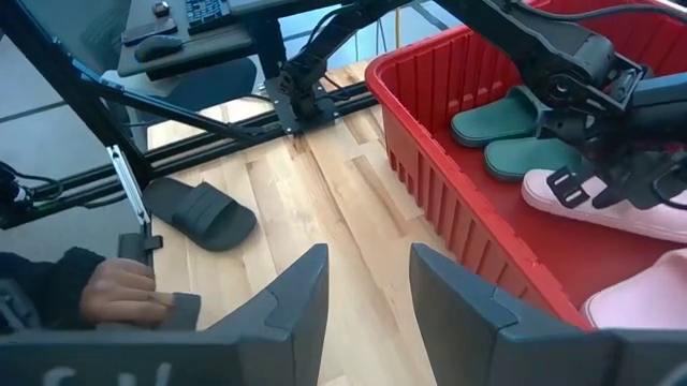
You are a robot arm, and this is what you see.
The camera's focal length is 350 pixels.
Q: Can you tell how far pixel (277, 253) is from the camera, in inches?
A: ~23.3 inches.
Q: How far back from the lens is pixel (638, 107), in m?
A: ~0.331 meters.
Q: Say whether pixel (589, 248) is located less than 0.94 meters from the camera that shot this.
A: Yep.
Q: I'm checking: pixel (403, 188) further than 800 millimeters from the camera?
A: Nope.
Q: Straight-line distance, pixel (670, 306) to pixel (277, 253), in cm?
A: ~55.2 centimeters.
